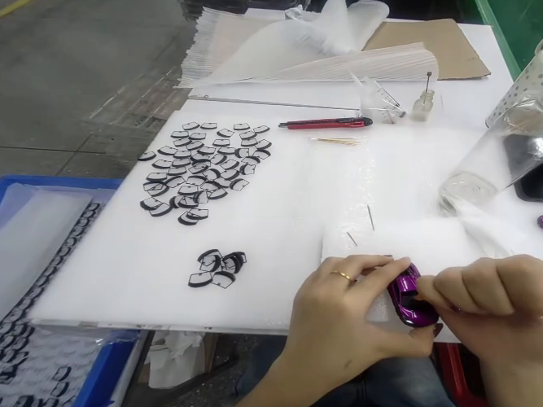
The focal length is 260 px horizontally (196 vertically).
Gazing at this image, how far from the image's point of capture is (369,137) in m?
0.37

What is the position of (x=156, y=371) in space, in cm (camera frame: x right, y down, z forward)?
(-28.4, 57.0, 71.9)

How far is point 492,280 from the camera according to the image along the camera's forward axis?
0.340 ft

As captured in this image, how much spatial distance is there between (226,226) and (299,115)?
0.26 m

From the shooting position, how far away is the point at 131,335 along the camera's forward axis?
0.38 m

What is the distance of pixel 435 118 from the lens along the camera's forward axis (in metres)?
0.38

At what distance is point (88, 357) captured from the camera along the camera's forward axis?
1.637 ft

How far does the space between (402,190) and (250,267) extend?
218mm

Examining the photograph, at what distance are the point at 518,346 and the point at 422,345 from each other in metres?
0.06

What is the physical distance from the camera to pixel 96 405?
1.356 feet

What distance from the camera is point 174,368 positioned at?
28.18 inches

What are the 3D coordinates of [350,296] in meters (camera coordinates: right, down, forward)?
(0.052, 0.084, 0.161)

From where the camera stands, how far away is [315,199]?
1.051 feet

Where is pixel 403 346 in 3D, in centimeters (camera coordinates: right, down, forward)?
(8.4, 12.5, 14.2)

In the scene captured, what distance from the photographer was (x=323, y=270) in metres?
0.20
